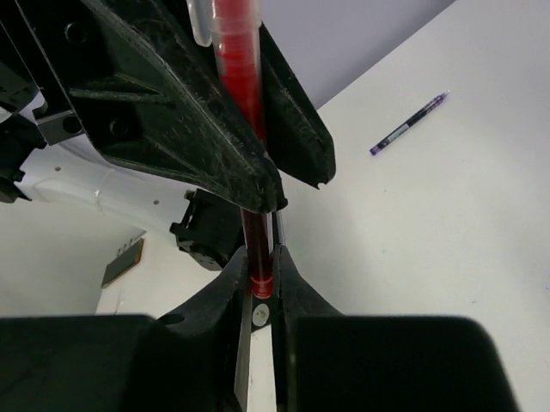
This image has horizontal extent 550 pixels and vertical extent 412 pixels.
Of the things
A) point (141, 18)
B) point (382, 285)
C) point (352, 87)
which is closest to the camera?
point (141, 18)

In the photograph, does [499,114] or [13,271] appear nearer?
[499,114]

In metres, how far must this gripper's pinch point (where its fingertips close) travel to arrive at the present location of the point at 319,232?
0.318

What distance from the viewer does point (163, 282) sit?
2.276 feet

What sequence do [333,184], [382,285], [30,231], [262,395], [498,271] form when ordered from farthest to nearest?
[30,231] > [333,184] > [262,395] > [382,285] > [498,271]

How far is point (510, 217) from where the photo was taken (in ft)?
0.995

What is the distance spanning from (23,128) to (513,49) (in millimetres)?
581

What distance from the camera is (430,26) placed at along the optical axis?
51.9 centimetres

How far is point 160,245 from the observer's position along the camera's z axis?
79.7cm

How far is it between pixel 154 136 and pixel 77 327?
0.090m

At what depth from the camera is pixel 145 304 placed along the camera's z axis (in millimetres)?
699

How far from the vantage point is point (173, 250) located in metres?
0.739

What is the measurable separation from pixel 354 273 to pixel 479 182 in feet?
0.529

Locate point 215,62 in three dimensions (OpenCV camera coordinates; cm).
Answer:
(-1.5, -3.5, 8.1)

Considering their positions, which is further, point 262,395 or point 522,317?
point 262,395

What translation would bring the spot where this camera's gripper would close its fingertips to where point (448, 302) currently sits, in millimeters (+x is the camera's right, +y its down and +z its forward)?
(160, 66, 155)

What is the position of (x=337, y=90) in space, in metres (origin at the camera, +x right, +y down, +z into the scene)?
(0.112, -0.218, 0.626)

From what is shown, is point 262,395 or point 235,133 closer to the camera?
point 235,133

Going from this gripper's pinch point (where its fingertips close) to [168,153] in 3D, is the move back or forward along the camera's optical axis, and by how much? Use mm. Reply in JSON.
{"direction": "back", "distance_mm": 39}

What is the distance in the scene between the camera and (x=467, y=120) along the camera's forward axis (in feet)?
1.272

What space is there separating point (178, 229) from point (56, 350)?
0.374 meters

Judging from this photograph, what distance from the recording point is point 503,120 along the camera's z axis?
35.7 cm

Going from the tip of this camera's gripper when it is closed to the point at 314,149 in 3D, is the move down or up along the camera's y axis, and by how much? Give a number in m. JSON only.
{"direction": "up", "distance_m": 0.034}

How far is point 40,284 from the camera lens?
934mm

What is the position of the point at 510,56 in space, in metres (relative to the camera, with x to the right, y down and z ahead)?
(0.272, -0.178, 0.392)

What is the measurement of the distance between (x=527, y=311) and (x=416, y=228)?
0.412 feet

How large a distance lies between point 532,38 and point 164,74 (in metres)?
0.468
